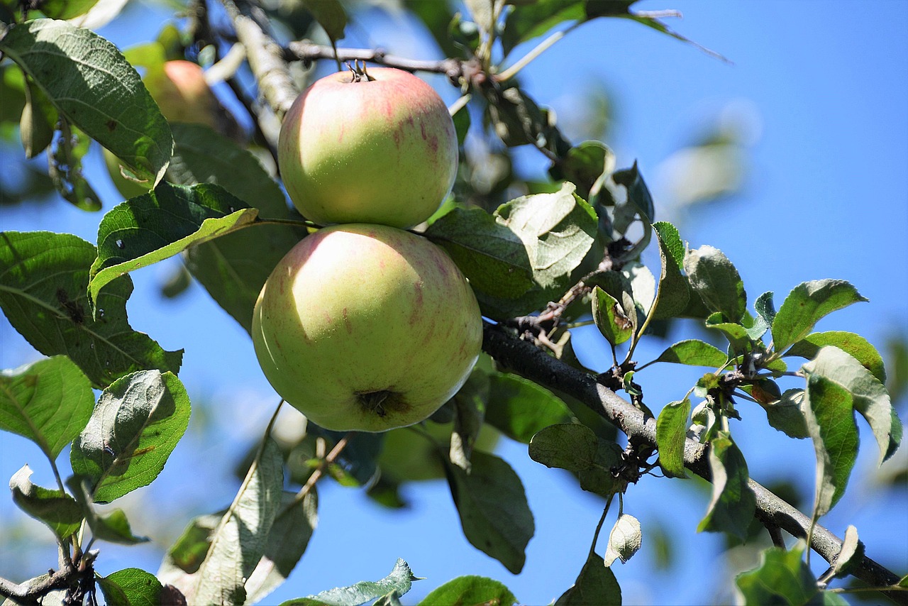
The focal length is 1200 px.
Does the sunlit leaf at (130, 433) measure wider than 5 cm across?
No.
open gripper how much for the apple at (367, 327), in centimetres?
7.5 cm.
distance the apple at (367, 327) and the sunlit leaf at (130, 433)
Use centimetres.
8.3 cm.
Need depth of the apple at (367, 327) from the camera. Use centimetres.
38.3 cm.
